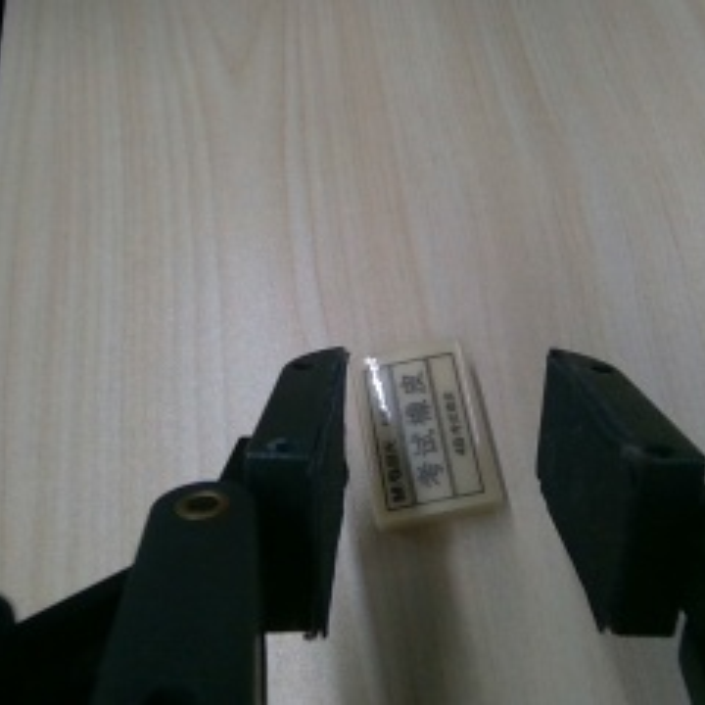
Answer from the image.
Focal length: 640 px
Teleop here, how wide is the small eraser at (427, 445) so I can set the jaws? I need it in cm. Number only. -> 2.2
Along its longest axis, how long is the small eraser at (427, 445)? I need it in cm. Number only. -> 3.2
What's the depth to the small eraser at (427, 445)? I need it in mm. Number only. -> 117
